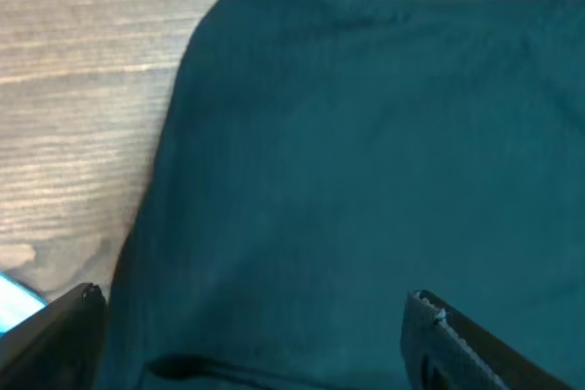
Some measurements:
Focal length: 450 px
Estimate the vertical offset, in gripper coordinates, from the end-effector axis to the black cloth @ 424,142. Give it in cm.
down 3.3
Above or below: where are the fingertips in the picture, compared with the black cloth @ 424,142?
below
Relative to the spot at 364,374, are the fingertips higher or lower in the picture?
higher
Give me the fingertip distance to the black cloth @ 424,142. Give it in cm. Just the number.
18.2
